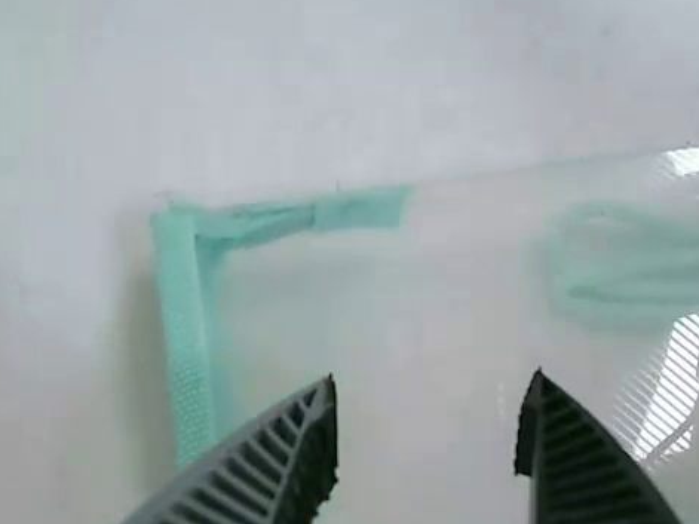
Input: Does the spot at pixel [526, 24] or the spot at pixel [106, 425] sit farther from the camera?
A) the spot at pixel [526, 24]
B) the spot at pixel [106, 425]
Output: A
Input: Tell me the distance from the viewpoint to the spot at pixel [535, 103].
A) 4.5 in
B) 7.6 in
Output: B
Input: What's the camera's distance to the spot at pixel [650, 106]?
A) 7.6 in
B) 3.6 in
Output: A
Input: What depth does the camera see the spot at pixel [440, 333] at?
A) 3.2 in
B) 6.9 in
Output: B
